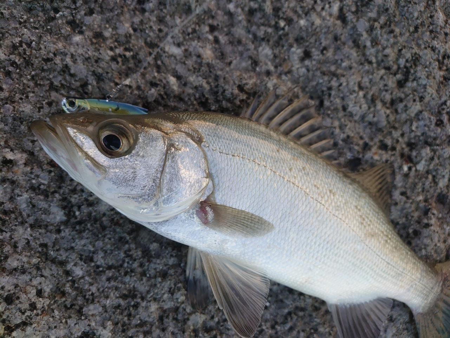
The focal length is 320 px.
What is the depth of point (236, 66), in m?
0.293
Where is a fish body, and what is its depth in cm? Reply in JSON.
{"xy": [303, 219], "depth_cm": 24.6}
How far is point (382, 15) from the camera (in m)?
0.300
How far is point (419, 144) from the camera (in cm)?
30.7
